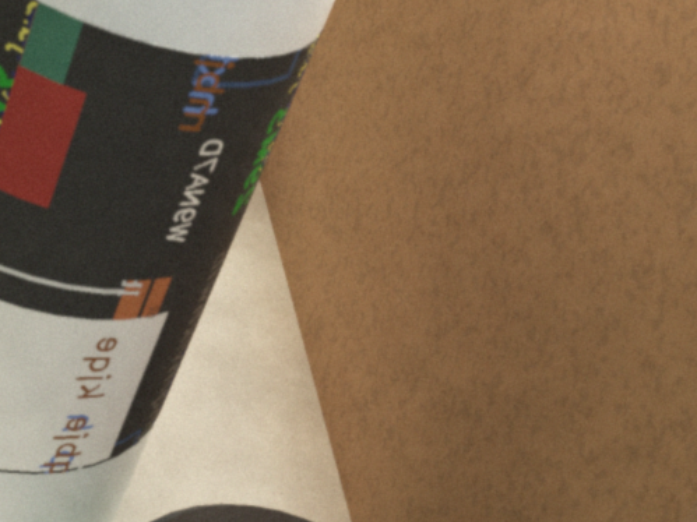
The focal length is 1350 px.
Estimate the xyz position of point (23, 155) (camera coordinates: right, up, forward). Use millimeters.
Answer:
(-64, 21, 267)

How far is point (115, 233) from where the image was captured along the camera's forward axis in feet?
0.918

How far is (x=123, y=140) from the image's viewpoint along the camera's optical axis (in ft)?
0.874

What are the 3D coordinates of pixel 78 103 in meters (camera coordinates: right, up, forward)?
(-0.052, 0.030, 0.261)

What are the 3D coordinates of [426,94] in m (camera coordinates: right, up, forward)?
(0.024, 0.052, 0.418)

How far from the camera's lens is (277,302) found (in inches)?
19.17

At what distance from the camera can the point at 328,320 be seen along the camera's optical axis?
0.455 m

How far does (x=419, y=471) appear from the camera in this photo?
373mm

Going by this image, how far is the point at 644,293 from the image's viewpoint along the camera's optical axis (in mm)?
292

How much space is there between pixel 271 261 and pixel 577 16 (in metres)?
0.197

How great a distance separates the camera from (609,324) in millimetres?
302

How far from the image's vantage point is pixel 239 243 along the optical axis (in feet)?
1.670

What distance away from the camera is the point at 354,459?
1.358 ft
